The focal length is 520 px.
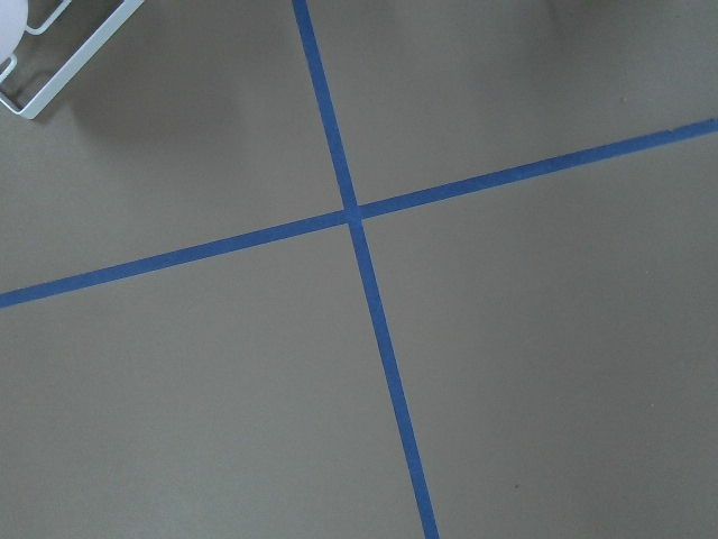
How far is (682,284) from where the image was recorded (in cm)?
37.1

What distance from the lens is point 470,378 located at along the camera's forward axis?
1.228ft

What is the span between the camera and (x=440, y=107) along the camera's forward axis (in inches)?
14.57

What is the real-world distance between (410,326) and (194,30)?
25.9 cm

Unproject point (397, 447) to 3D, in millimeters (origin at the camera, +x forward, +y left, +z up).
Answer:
(376, -27, -126)

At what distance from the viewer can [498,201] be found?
0.371 m

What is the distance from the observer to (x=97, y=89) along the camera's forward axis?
370 mm

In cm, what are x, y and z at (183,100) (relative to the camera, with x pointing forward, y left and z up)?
(37.0, 12.5, 12.2)

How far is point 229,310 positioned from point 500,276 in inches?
7.70

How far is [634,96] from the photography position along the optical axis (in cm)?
36.9

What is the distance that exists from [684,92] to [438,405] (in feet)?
0.931

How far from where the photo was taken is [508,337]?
0.373m

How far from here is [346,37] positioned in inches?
14.53

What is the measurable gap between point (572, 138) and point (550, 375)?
0.169 m

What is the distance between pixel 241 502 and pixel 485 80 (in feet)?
1.145

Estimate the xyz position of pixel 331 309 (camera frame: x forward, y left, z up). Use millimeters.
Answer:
(373, 20, -26)

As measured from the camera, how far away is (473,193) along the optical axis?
1.218ft

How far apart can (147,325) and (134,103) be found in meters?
0.158
